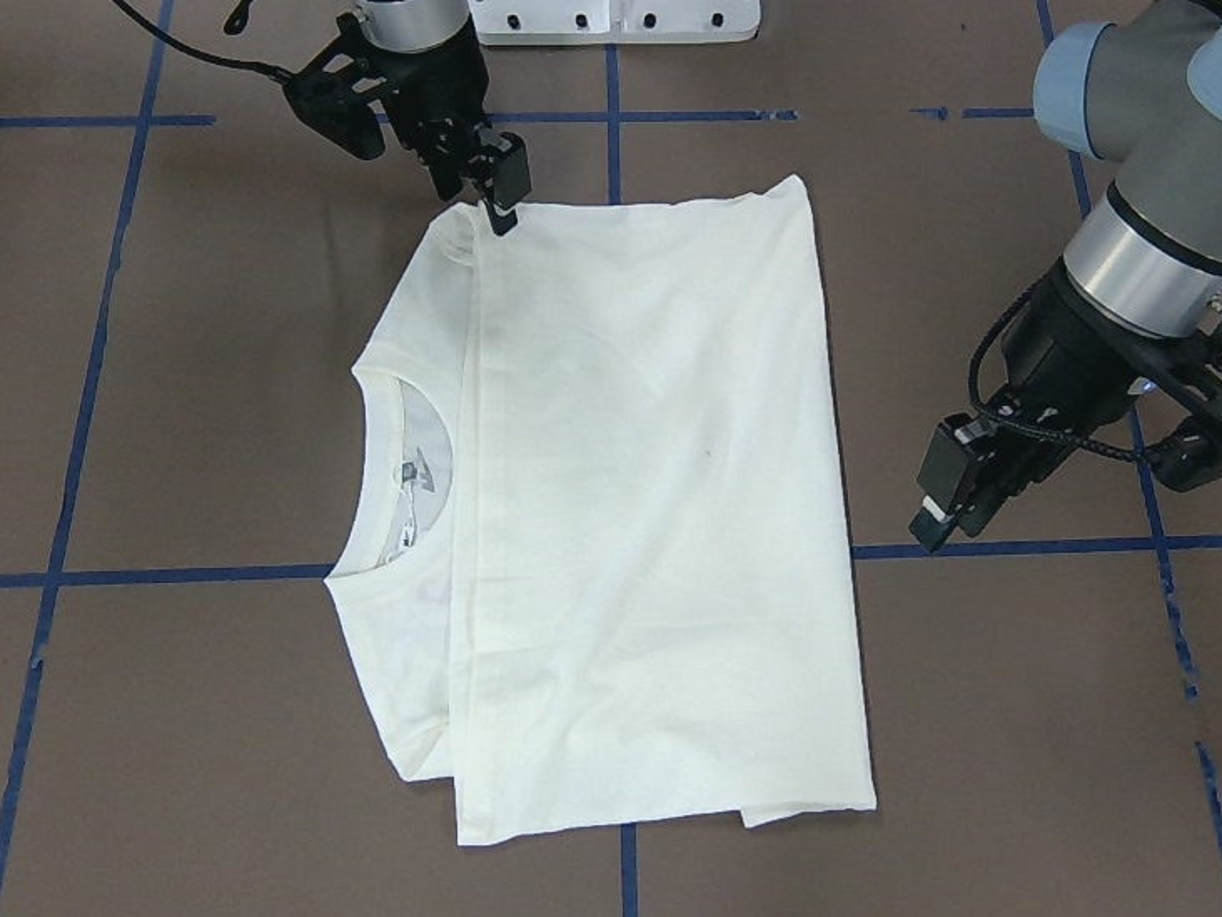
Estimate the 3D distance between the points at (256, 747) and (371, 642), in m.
0.099
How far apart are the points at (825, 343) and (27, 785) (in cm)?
63.3
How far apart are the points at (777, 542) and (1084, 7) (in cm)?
60.9
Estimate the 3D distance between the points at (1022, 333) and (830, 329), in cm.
32.4
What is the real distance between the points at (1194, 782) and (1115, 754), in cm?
5.5
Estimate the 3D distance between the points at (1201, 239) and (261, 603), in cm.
64.3
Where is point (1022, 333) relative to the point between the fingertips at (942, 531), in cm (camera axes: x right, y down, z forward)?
2.1, -11.2, -9.6
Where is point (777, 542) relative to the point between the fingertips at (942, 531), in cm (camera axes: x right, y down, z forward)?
-8.9, 2.3, 14.6
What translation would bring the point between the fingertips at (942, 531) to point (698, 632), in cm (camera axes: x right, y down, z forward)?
-14.6, 8.2, 11.2
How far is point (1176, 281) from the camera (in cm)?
53.4
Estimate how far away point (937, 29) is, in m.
1.061
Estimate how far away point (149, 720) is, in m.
0.778
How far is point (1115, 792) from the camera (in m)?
0.781
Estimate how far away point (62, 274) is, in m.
0.915
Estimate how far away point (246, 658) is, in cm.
79.1
